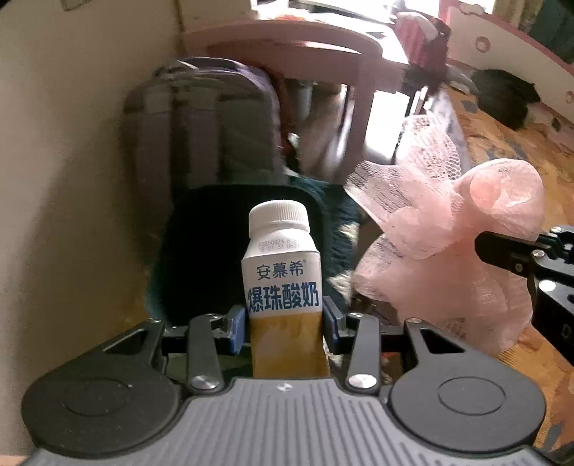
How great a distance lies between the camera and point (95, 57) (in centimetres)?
31.8

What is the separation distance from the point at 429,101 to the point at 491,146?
0.60 m

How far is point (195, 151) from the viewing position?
1.446 ft

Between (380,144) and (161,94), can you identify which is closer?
(161,94)

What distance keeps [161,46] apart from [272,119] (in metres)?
0.38

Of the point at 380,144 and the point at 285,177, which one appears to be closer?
the point at 285,177

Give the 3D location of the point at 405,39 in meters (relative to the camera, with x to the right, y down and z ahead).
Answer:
(0.709, -1.151, 1.108)

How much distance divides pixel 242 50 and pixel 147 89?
11.77 inches

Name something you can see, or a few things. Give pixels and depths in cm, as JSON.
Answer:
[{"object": "yogurt bottle", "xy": [282, 265], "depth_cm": 12.7}]

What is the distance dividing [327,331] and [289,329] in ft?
0.06

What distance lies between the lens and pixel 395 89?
55.8 cm

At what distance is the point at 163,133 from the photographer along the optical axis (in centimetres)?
40.6

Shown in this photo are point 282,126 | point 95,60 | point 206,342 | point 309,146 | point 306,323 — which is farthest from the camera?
point 309,146

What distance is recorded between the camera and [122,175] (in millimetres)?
501

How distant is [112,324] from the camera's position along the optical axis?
529mm

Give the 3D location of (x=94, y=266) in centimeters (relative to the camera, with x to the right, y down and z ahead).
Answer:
(-39.1, 5.6, 46.3)

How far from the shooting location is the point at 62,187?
351 millimetres

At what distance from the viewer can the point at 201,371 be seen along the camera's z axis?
0.06 m
